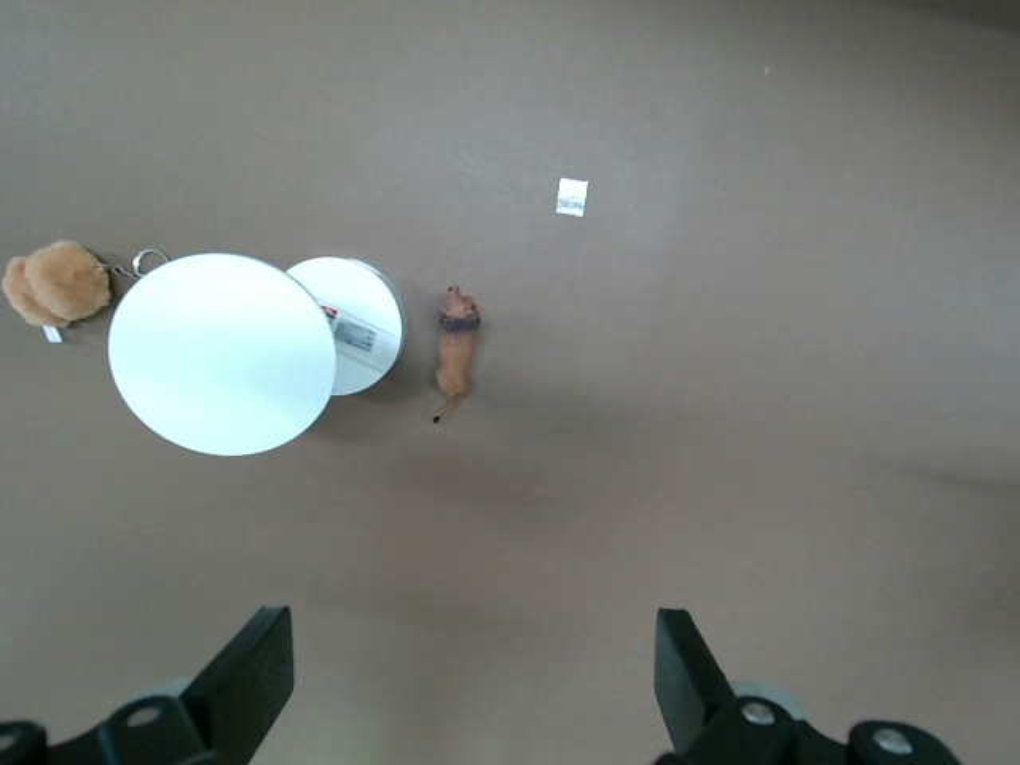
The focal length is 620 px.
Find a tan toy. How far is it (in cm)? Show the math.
Location: (58, 286)
Endpoints: (11, 305), (101, 264)
Span in the image = √((101 - 11)² + (305 - 264)²) = 99 px
Physical span ≈ 7.7 cm
Depth = focal length × physical span / span in the image = 620 × 7.7 / 99 = 48.2 cm
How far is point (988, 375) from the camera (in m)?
0.582
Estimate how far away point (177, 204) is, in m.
0.528
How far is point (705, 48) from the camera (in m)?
0.515
